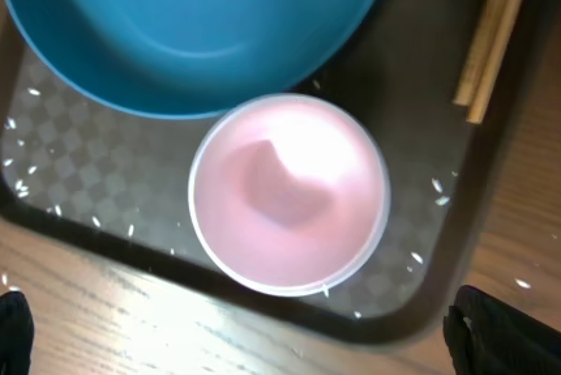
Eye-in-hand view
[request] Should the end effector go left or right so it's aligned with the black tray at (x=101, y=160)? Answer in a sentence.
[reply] The black tray at (x=101, y=160) lies to the gripper's left.
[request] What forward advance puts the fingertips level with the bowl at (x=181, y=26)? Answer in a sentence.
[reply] Only counting the approach direction, the bowl at (x=181, y=26) is forward of the fingertip plane by 0.196 m.
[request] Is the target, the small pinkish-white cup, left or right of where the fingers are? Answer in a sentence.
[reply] Aligning the TCP with the small pinkish-white cup requires a shift to the right.
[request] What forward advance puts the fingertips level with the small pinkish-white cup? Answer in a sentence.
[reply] Along the tool axis, the small pinkish-white cup sits beyond the tool tip by 0.149 m.
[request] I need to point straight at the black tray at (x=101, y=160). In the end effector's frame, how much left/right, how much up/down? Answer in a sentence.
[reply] To line the gripper up with the black tray at (x=101, y=160) in its own frame, it should move 0.083 m to the left and 0.031 m down.
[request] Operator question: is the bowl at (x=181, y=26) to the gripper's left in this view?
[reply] yes
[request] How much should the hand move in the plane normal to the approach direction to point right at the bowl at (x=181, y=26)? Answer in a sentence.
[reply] Aligning the claw with the bowl at (x=181, y=26) in gripper coordinates takes 0.031 m to the left and 0.046 m up.
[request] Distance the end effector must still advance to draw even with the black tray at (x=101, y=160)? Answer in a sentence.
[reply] The along-axis distance from the fingertips to the black tray at (x=101, y=160) works out to 0.172 m.
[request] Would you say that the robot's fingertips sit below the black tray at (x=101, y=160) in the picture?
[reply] Yes.
